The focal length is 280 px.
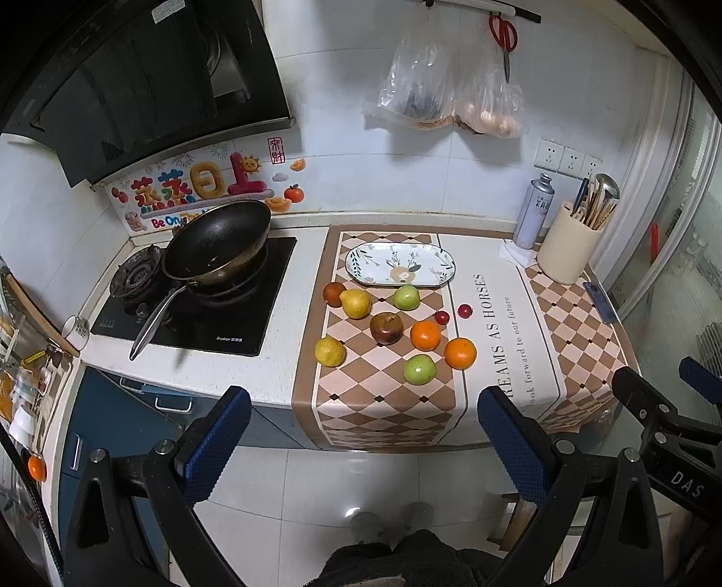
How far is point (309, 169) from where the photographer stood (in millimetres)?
698

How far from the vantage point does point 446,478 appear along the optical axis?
0.99 meters

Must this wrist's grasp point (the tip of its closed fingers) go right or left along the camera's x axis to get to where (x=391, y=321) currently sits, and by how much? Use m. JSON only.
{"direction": "right", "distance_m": 0.055}

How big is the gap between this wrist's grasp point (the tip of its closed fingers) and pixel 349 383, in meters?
0.40

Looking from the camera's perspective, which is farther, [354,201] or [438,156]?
[354,201]

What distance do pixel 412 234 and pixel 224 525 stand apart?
56.71 inches

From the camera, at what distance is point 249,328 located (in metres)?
0.59

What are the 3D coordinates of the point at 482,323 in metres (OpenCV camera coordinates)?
(0.270, 0.039, 0.587)

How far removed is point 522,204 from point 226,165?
0.90 metres

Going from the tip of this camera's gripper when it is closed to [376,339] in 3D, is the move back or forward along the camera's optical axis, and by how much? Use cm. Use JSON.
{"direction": "forward", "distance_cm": 41.2}

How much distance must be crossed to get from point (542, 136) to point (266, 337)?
0.90 meters

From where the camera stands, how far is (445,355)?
520 mm

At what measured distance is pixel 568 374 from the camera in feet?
1.59

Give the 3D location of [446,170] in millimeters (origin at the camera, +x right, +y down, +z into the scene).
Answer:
(234, -377, 680)

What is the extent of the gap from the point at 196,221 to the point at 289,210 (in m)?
0.29

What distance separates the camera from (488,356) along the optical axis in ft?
1.75

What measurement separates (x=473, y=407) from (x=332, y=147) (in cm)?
70.1

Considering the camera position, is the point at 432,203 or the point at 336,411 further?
the point at 432,203

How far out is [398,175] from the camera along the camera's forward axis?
708 millimetres

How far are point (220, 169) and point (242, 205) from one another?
0.518 ft

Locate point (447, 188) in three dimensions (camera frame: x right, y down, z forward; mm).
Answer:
(246, -342, 725)

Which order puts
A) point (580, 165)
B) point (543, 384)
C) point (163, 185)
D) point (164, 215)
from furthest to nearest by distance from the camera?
1. point (164, 215)
2. point (163, 185)
3. point (580, 165)
4. point (543, 384)

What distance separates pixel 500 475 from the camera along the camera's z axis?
974mm

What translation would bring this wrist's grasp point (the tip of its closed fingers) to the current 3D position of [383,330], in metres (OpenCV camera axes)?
(0.040, 0.012, 0.398)

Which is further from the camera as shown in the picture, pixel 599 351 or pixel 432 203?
pixel 432 203

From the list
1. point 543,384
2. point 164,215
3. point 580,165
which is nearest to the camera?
point 543,384

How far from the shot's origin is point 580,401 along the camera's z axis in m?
0.48
